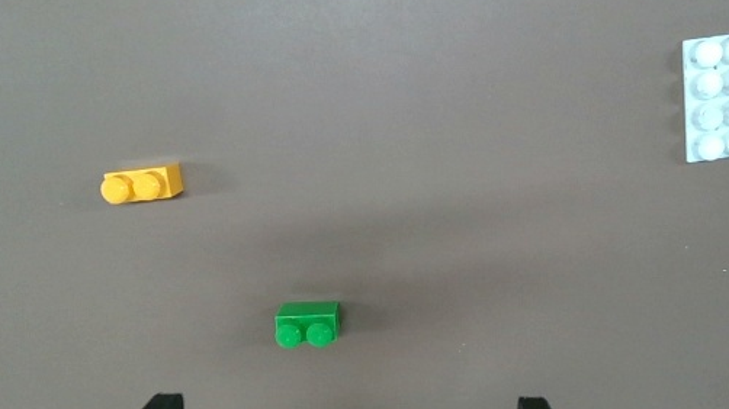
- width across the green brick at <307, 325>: 65 mm
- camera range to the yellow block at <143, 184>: 537 mm
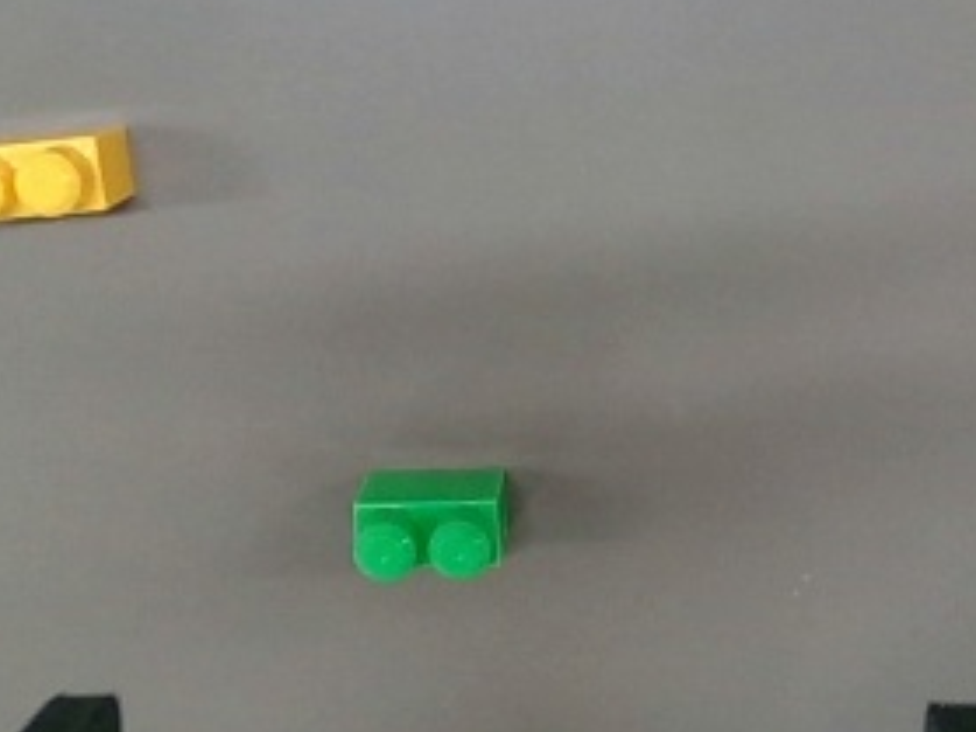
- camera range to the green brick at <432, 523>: 575 mm
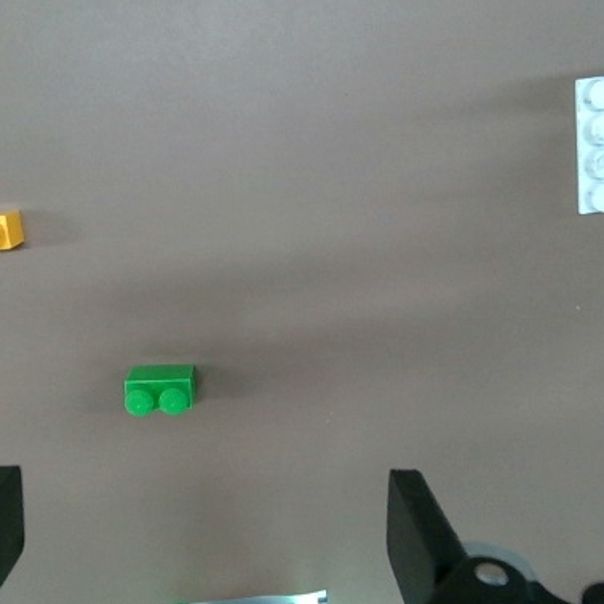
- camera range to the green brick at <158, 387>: 577 mm
